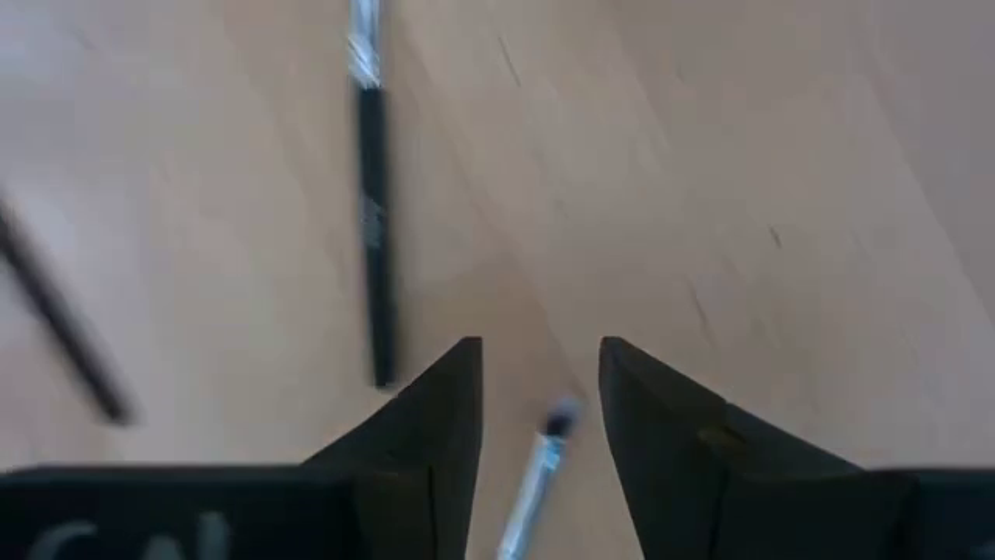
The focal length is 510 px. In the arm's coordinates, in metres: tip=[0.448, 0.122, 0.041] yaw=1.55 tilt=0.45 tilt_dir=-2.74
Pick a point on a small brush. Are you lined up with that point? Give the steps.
Small brush: pixel (551, 437)
Spot straight below the gripper: (557, 353)
Gap right in the picture ~ -0.002 m
Gap up in the picture ~ -0.023 m
Picture right, in the arm's axes = (cos(yaw), sin(yaw)) = (cos(1.55), sin(1.55)) = (0.021, 1.000)
Picture up, in the arm's axes = (-sin(yaw), cos(yaw)) = (-1.000, 0.021)
Move = gap right * picture right + gap up * picture up = -0.002 * (0.021, 1.000) + (-0.023) * (-1.000, 0.021) = (0.023, -0.002) m
Goal = tip + move = (0.448, 0.122) + (0.023, -0.002) = (0.471, 0.120) m
Length of the move = sqrt(0.023**2 + (-0.002)**2) = 0.023 m
Lined up (within 0.02 m)? 0.023 >= 0.02, so no
